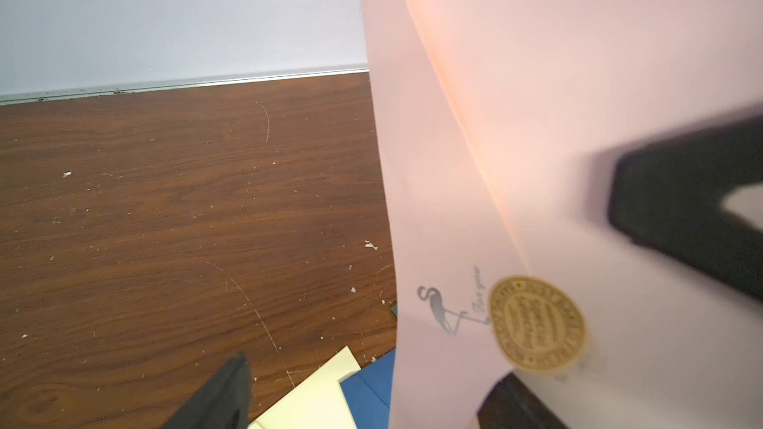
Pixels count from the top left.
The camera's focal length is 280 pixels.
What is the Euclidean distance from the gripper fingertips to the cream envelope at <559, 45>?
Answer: 100 mm
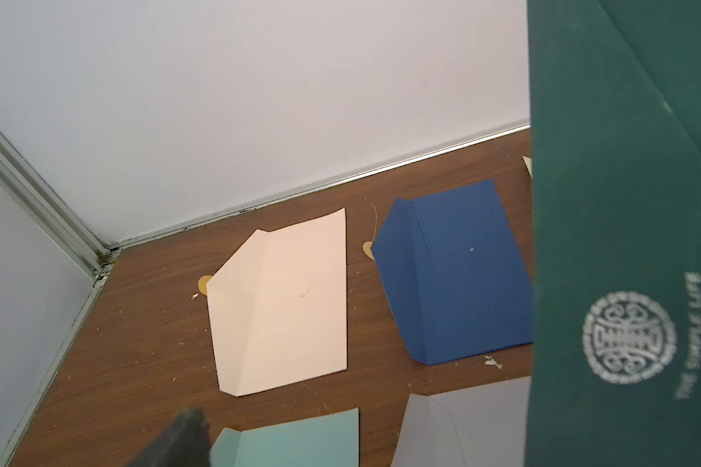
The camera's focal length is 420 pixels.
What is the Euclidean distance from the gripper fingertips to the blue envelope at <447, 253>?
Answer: 372 mm
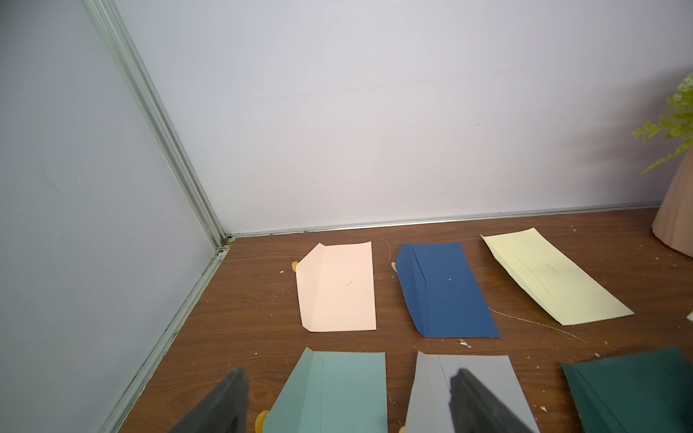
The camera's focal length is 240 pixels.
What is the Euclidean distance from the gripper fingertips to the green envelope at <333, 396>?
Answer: 276 mm
